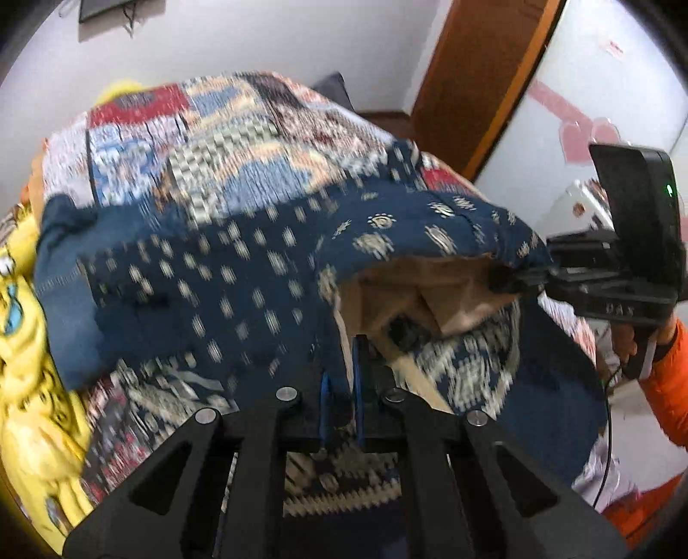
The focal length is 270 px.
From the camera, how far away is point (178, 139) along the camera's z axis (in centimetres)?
37.8

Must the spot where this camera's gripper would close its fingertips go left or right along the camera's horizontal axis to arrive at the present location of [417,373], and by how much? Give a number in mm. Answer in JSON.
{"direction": "right", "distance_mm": 55}

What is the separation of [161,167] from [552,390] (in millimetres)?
622

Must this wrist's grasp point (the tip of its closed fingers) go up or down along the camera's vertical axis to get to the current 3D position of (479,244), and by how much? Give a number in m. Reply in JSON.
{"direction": "up", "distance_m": 0.051}

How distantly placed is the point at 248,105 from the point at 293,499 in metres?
0.58

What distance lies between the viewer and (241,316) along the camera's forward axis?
0.20m

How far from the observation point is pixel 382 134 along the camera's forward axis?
1.800 feet

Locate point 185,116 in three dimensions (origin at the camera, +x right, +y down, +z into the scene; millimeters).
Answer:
(-333, -341, 401)

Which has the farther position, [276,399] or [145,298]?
[145,298]

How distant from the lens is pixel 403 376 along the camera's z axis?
18.3cm

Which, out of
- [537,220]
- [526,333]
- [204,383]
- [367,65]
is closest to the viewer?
[204,383]

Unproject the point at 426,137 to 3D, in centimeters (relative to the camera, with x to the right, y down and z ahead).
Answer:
(70.3, -122.0, 196.2)

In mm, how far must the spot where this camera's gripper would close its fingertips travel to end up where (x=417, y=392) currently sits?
82

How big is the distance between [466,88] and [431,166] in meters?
1.73

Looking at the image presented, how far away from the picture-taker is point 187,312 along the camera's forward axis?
195 mm

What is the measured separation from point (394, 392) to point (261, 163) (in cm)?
34.1

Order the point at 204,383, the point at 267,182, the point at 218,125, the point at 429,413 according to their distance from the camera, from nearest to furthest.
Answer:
the point at 429,413, the point at 204,383, the point at 267,182, the point at 218,125

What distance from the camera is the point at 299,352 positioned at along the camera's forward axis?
0.652ft

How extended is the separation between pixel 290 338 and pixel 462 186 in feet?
1.34

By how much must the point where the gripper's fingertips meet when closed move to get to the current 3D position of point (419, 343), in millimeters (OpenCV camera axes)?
(60, 17, 71)

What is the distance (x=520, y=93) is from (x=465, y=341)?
126.2cm

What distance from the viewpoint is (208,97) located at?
431 mm

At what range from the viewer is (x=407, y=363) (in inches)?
7.58

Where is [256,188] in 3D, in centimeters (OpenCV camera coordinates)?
(-11.1, -11.4, 30.4)

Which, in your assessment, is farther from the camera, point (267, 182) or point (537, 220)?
point (537, 220)

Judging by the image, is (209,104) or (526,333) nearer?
(526,333)

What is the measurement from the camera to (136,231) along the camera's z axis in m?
0.28
